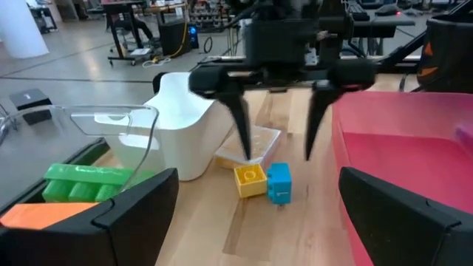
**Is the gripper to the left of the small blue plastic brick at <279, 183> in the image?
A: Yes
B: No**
A

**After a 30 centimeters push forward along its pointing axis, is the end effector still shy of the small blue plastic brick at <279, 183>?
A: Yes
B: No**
B

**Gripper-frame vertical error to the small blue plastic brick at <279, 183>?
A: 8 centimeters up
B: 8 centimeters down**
B

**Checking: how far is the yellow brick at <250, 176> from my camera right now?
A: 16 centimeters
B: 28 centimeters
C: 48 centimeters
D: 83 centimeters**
B

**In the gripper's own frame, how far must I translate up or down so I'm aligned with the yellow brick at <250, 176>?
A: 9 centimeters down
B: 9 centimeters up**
A

